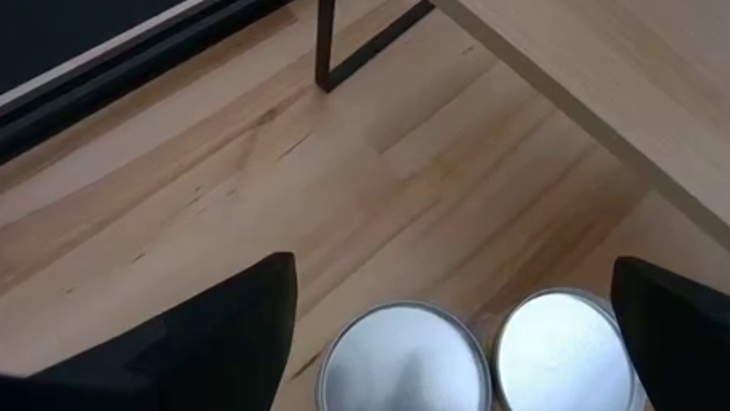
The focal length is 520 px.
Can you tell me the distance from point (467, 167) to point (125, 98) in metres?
0.225

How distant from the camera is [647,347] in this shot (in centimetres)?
9.0

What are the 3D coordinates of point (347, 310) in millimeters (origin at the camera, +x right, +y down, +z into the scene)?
(-9, 61, 308)

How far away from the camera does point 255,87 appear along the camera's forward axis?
356 millimetres

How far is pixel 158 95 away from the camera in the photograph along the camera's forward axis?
348 millimetres

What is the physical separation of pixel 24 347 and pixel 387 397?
20.2 cm

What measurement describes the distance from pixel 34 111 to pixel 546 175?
322mm

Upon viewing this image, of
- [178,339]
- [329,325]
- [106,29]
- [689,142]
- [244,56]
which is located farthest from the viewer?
[106,29]

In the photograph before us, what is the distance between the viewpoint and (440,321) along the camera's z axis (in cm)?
21.5

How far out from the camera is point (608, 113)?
0.649 feet

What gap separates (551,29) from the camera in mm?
210

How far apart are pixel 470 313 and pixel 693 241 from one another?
6.83 inches

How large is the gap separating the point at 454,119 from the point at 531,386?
0.202 metres

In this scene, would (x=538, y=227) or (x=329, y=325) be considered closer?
(x=329, y=325)

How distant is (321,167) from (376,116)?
0.176 feet

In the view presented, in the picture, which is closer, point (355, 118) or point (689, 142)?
point (689, 142)

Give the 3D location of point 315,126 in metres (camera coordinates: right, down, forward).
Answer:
(-0.032, -0.053, 0.350)

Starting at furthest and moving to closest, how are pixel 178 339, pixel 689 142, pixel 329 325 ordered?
pixel 329 325
pixel 689 142
pixel 178 339

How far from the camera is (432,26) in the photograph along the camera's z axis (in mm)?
387

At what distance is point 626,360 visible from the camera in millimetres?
217

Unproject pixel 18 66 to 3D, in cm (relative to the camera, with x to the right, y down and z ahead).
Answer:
(-80.6, -32.6, 128.9)

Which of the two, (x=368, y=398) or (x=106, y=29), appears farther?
(x=106, y=29)

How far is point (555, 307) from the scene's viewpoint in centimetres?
22.3
